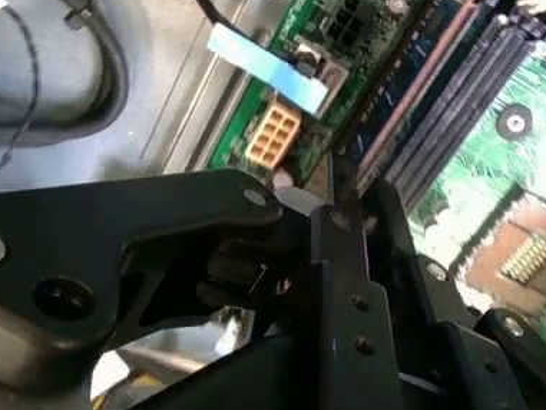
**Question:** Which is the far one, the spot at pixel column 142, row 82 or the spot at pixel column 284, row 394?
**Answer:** The spot at pixel column 142, row 82 is the more distant one.

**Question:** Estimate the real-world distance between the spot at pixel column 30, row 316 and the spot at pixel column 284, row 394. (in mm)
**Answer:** ~33 millimeters

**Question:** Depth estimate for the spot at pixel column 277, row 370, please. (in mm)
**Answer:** The depth is 81 millimeters.

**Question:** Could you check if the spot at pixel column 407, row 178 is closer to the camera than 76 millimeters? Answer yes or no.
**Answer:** no

